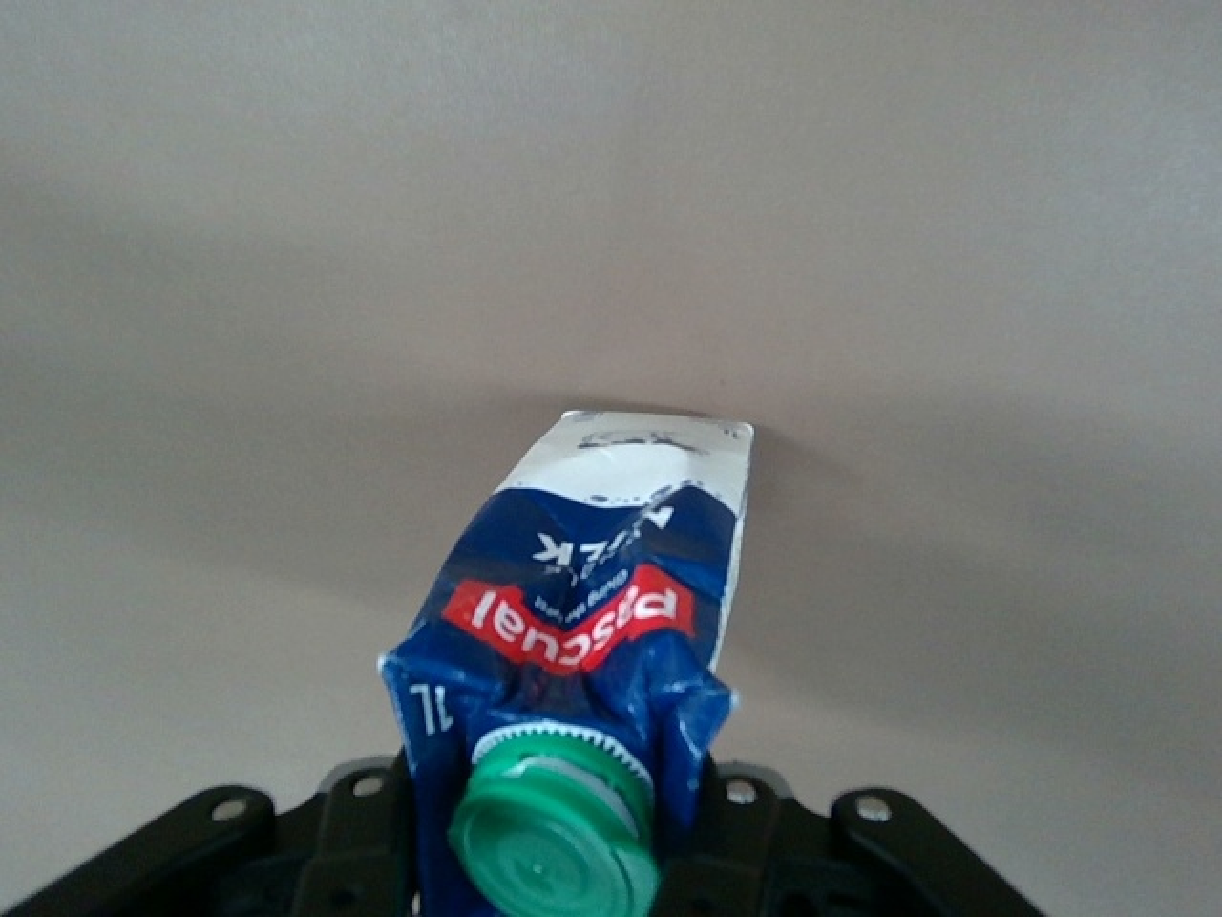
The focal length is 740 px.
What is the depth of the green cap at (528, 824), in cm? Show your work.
Real span ≈ 3.1 cm
Edges: (451, 824), (650, 824)
Apparent span = 650 - 451 = 199 px
Distance from the camera = focal length * real span / apparent span = 740 * 3.1 / 199 = 11.5 cm
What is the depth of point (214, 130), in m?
0.29
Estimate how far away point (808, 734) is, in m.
0.34
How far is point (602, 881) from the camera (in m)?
0.11
